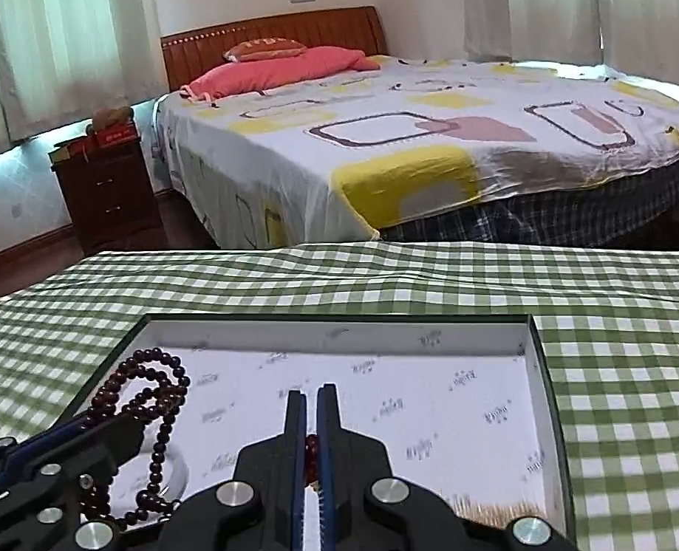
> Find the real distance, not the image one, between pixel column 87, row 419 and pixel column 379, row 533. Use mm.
About 135 mm, straight-line.
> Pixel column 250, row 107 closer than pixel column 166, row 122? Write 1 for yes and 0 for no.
1
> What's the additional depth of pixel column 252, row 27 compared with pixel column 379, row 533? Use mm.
It's 2224 mm farther away.
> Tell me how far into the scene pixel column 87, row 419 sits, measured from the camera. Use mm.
Roughly 152 mm.
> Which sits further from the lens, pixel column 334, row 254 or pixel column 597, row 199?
Pixel column 597, row 199 is more distant.
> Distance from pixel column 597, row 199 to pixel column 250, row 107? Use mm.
It's about 1048 mm.
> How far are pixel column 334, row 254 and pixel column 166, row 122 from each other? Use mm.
Just about 1688 mm.
